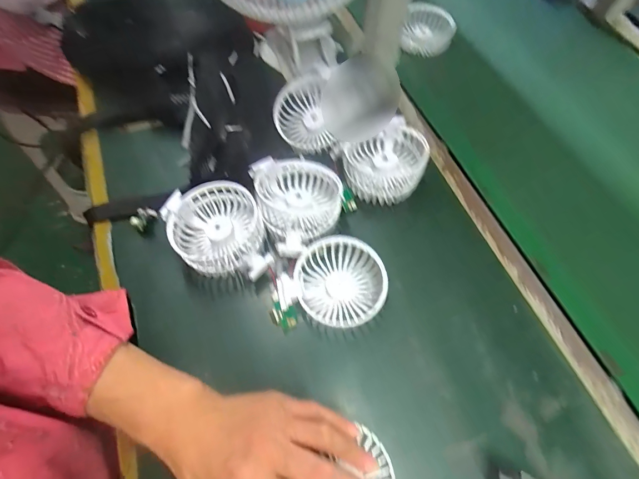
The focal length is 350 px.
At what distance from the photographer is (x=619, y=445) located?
0.303 metres

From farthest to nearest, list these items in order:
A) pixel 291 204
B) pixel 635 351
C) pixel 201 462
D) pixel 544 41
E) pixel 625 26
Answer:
pixel 544 41 > pixel 635 351 > pixel 625 26 > pixel 291 204 > pixel 201 462

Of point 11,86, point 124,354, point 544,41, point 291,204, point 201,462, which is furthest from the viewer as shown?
point 544,41

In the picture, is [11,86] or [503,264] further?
[11,86]

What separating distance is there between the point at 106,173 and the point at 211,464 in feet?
1.214

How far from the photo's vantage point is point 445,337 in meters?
0.343

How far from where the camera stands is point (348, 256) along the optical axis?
37.3 cm

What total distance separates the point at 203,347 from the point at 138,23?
0.435m

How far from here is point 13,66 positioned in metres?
0.701

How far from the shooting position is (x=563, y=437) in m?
0.309

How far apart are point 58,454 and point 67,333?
0.285 feet

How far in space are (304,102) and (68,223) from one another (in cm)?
114.7

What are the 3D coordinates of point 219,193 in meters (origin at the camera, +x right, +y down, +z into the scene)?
(-0.107, -0.049, 0.379)

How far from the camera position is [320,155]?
0.425 m

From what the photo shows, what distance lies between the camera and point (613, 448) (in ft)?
0.992

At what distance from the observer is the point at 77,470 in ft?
0.876

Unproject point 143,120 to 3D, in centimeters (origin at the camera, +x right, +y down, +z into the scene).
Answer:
(-23.3, -15.7, 46.5)

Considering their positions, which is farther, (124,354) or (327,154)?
(327,154)

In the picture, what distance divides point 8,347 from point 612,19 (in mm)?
905

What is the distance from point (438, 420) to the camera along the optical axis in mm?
318

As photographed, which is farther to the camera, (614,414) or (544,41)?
(544,41)

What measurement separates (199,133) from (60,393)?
27.3cm

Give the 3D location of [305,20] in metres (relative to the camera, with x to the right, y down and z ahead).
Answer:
(-0.016, -0.258, 0.414)
